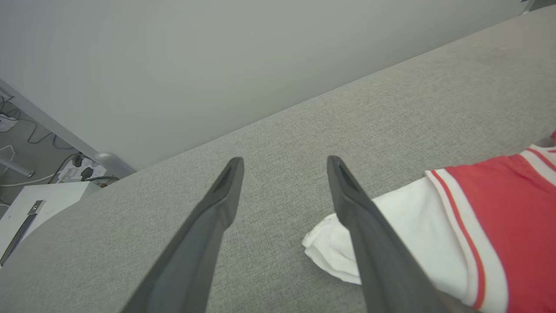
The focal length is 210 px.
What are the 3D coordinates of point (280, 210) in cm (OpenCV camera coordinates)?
(0.3, 5.2, 17.9)

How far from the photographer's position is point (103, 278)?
6.85 inches

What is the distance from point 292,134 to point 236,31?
0.227 meters

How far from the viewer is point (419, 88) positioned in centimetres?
24.3

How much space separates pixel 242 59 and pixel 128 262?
343 mm

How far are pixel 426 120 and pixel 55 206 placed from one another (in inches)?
28.92

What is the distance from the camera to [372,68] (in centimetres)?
48.6

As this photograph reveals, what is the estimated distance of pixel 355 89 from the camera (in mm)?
271

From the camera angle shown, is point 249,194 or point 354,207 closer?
point 354,207

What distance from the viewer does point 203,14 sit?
1.035 ft

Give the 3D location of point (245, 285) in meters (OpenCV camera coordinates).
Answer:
(-0.023, 0.098, 0.150)

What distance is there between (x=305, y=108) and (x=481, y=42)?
0.909 ft

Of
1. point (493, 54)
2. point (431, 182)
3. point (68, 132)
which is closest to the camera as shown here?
point (431, 182)

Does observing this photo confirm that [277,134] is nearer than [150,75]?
Yes

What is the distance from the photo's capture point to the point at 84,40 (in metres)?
0.292

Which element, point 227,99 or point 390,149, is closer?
point 390,149

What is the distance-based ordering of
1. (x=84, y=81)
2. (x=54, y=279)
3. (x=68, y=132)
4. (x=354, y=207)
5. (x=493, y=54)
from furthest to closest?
(x=68, y=132)
(x=84, y=81)
(x=493, y=54)
(x=54, y=279)
(x=354, y=207)

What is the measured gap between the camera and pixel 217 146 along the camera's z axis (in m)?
0.253

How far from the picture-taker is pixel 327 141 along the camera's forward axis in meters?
0.218

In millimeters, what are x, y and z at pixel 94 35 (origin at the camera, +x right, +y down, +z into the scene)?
(-263, -164, 293)

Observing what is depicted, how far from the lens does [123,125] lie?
414 millimetres

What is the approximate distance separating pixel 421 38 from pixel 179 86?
0.530 meters

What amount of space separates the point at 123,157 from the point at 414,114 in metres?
0.552
